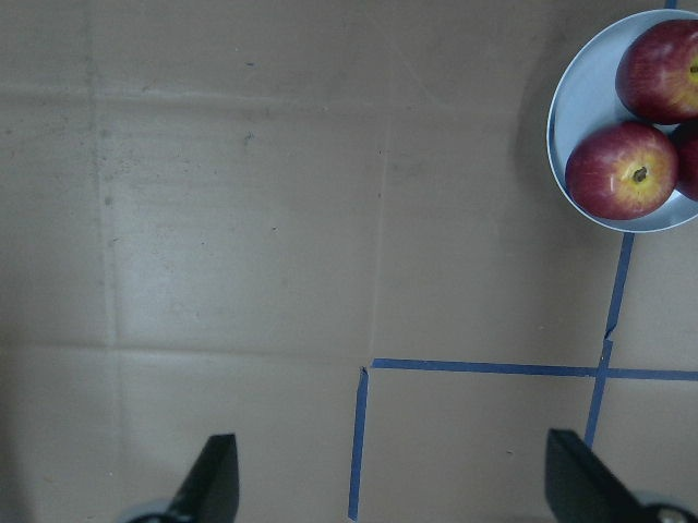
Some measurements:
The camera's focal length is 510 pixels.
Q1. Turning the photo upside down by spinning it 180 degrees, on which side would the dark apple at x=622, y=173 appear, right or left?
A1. Left

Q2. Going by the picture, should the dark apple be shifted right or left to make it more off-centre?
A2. Right

